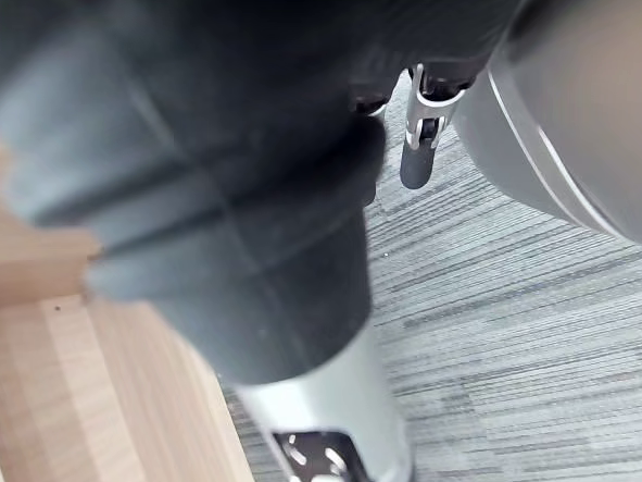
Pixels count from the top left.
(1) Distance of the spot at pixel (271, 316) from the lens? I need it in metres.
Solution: 0.048 m
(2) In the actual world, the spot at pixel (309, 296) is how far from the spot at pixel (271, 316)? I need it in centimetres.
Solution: 0.6 cm
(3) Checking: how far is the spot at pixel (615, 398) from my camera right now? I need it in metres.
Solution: 0.477 m
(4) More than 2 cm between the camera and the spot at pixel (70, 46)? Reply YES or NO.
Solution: YES
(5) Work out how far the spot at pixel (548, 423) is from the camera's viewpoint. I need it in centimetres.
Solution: 51.6 cm
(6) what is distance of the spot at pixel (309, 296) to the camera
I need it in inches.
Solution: 1.9 in
